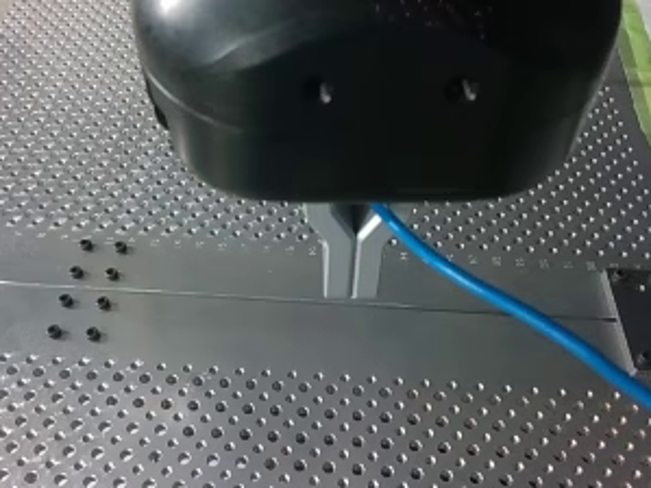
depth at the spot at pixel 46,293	53.9 centimetres
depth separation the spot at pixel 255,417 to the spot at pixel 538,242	12.5 centimetres
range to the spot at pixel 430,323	53.6 centimetres
